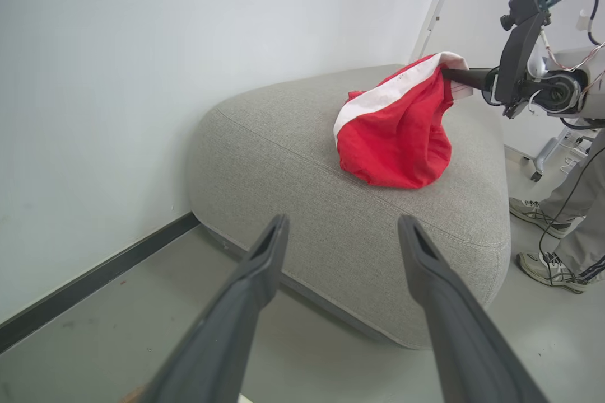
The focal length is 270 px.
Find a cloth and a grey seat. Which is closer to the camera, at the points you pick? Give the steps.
Cloth: pixel (390, 136), depth ≈ 35.5 cm
Grey seat: pixel (266, 172), depth ≈ 39.9 cm
Depths: 35.5 < 39.9
Answer: cloth
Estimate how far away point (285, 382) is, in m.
0.454
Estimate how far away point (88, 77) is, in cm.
30.9
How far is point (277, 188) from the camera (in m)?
0.399
